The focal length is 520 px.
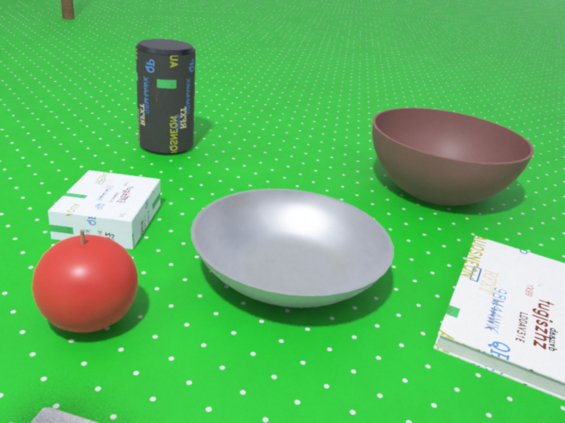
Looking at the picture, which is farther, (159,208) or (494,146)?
(494,146)

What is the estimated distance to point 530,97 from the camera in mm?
1061

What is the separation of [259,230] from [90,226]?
0.465 feet

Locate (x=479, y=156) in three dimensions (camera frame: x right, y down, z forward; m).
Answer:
(0.238, -0.067, 0.630)

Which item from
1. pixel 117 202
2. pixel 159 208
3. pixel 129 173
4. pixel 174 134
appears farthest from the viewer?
pixel 174 134

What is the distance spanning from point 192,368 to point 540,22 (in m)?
2.573

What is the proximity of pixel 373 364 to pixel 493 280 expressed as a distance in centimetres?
14.3

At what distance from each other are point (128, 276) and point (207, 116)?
456 mm

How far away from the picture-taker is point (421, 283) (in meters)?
0.437

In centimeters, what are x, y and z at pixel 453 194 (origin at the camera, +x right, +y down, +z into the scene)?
(17.3, -1.8, 52.9)

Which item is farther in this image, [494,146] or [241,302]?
[494,146]

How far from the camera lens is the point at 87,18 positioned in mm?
1324

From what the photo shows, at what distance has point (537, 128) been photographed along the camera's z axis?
2.858ft

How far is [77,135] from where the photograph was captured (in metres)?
0.641

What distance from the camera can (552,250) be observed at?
0.509 m

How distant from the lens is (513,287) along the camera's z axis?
1.378 ft

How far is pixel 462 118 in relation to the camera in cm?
64.1
